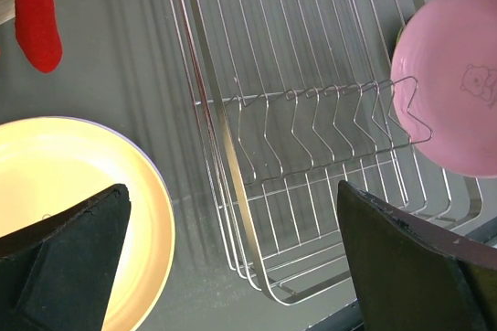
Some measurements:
I need to move sideways to line up with the dish rack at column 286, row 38, and the move is 2.8 inches to the right.
The fingertips would come level with the tan plate at column 20, row 172 after a forward move of 3.6 inches.
The lateral shift required before the jaws line up with the pink plate at column 457, row 48 is 9.9 inches to the right.
